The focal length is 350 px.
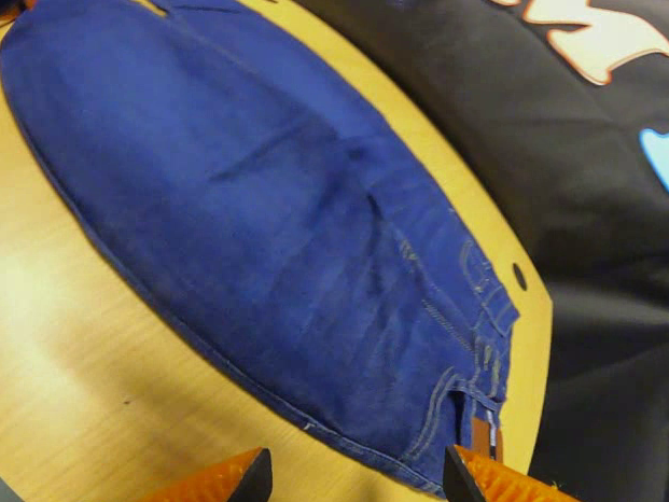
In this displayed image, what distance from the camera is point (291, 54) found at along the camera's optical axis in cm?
35.0

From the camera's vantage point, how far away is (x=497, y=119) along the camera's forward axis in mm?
518

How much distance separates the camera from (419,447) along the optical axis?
0.606ft

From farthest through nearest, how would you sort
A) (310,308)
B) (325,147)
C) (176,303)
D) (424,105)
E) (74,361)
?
(424,105)
(325,147)
(310,308)
(176,303)
(74,361)

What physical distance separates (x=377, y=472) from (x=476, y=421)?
115 mm

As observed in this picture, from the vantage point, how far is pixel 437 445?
0.20 m

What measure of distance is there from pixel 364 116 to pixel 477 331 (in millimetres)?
295

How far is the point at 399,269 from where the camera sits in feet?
0.87

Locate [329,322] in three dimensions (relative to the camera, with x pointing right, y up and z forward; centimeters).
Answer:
(-0.3, -4.7, 19.5)

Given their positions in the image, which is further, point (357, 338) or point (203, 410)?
point (357, 338)

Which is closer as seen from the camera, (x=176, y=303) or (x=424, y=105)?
(x=176, y=303)

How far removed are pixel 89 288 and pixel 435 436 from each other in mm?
234

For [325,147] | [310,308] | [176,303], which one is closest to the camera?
[176,303]

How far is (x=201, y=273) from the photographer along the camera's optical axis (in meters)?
0.16

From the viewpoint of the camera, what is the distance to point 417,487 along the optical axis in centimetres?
17.0

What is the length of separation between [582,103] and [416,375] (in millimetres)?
559

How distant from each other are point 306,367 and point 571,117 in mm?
593

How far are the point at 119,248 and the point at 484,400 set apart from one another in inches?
11.63

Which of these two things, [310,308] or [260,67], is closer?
[310,308]

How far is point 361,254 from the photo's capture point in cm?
24.3

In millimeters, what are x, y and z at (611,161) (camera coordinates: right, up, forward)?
(459, 204, 431)

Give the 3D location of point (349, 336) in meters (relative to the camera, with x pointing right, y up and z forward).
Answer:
(0.009, -0.058, 0.200)

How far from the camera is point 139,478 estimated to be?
90 millimetres
